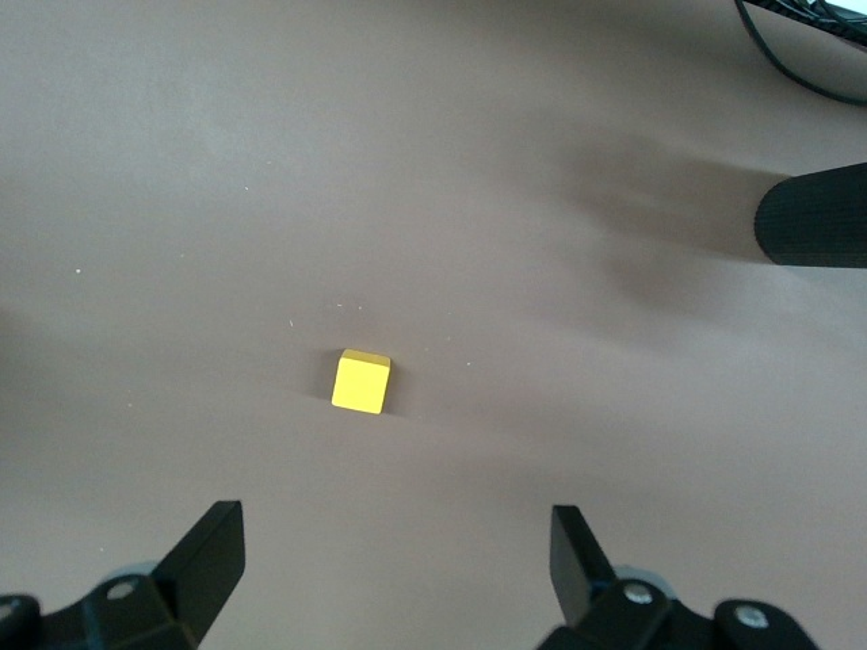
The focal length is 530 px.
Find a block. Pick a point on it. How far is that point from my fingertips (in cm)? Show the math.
Where the fingertips would meet: pixel (402, 517), depth ≈ 16.4 cm
Block: pixel (362, 383), depth ≈ 51.6 cm
Forward = object depth − fingertip depth = 51.6 − 16.4 = 35.2 cm
Right of the fingertips ≈ -6.2 cm
Down from the fingertips ≈ -0.4 cm
Straight-line distance = √(forward² + right² + down²) = √(35.2² + (-6.2)² + (-0.4)²) = 35.7 cm
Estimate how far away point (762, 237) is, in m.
0.555
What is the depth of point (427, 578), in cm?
60.3
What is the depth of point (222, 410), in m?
0.559
